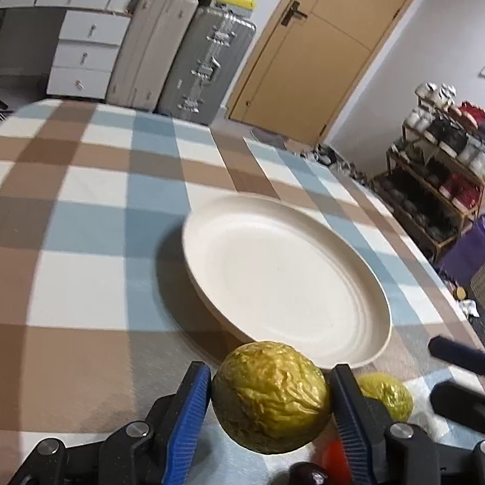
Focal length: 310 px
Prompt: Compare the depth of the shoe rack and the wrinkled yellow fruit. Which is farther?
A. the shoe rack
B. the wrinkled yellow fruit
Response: A.

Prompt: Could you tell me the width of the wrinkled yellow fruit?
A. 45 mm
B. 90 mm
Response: A.

